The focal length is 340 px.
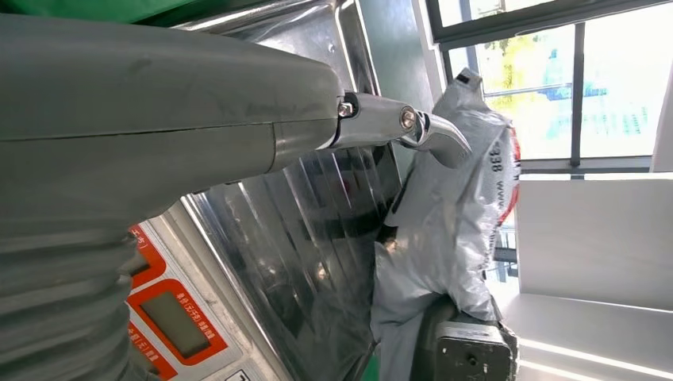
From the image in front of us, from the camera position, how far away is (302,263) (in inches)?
10.30

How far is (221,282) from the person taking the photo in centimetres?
19.8

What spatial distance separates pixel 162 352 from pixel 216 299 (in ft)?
0.141

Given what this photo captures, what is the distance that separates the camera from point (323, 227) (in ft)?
0.945

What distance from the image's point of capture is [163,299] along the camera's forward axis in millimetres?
184

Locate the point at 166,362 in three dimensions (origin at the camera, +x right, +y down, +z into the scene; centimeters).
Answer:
(-10.2, 10.0, 19.9)

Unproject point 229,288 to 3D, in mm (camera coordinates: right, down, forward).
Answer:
(-65, 57, 201)

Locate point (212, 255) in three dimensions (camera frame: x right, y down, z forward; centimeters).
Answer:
(-7.1, 3.5, 19.0)

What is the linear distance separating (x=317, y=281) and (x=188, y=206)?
13.3 cm

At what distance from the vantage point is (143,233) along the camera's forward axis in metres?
0.169

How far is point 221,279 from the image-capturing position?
0.197 meters

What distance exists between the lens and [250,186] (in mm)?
217

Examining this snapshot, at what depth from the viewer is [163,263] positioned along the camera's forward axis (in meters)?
0.178

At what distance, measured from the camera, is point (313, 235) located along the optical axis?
0.274 m
